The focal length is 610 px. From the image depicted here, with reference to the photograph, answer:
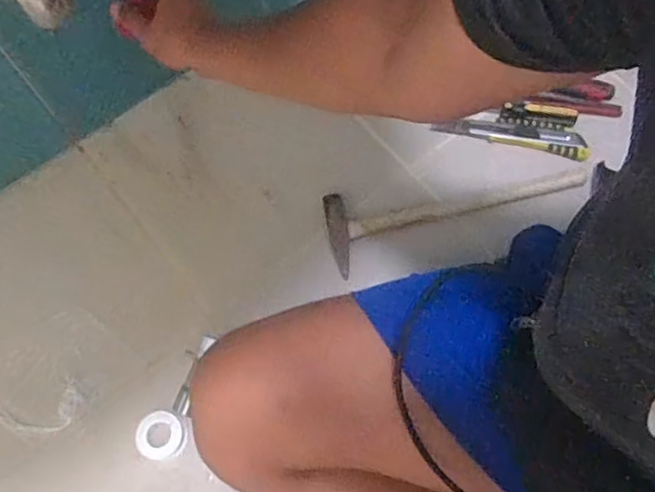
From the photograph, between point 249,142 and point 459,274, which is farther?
point 249,142

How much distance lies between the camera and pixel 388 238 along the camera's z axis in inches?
28.61

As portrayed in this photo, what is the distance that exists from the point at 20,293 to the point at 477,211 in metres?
0.555

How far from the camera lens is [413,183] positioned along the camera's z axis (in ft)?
2.463

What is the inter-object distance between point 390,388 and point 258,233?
1.034ft

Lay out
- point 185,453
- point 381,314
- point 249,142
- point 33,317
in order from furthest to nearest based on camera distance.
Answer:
1. point 249,142
2. point 33,317
3. point 185,453
4. point 381,314

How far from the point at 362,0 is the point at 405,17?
41 mm

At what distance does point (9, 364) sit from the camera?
27.37 inches

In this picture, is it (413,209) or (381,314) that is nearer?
(381,314)

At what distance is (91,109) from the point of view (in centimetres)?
78.3

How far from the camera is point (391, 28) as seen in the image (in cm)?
41.0

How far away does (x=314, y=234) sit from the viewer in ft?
2.455

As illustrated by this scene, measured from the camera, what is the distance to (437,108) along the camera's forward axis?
40.0 cm

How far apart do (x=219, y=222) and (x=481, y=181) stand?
1.087 ft

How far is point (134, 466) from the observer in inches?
25.37

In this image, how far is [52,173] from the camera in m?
0.791

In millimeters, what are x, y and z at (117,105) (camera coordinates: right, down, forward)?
(-275, -183, 805)

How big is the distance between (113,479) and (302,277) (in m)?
0.295

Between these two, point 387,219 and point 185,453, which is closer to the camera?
point 185,453

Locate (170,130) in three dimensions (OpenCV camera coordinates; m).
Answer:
(-0.207, -0.151, 0.808)

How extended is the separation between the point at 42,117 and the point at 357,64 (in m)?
0.483

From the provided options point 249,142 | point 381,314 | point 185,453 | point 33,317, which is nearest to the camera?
point 381,314

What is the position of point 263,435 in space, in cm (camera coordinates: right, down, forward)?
(-5.1, 15.2, 49.0)
